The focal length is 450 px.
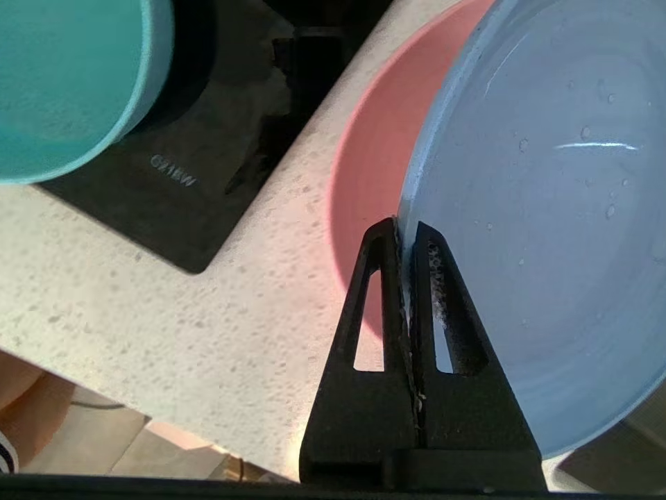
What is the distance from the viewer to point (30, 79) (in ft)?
0.640

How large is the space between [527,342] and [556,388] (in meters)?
0.026

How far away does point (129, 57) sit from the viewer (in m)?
0.199

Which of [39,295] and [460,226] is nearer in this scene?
[460,226]

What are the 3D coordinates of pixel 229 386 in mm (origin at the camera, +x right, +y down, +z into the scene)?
(-63, 84, 279)

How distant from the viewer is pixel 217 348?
0.268 m

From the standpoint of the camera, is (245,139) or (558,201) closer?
(558,201)

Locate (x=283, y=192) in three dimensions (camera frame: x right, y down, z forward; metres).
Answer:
(-0.025, -0.030, 0.237)

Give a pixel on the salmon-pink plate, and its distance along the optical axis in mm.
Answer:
[374, 160], 220 mm

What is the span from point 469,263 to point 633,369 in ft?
0.349

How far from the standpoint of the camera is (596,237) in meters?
0.181

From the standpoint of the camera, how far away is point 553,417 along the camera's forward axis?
0.607ft

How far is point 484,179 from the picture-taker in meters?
0.150

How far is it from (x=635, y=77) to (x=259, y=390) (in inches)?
9.79

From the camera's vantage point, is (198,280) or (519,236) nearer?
(519,236)

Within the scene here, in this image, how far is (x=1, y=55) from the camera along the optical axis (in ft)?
0.626

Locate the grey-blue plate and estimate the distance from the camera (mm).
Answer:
(596, 208), 175 mm

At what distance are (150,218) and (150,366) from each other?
3.73 inches

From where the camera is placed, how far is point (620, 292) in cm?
19.6

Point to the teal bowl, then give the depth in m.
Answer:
(26, 77), 0.194 m
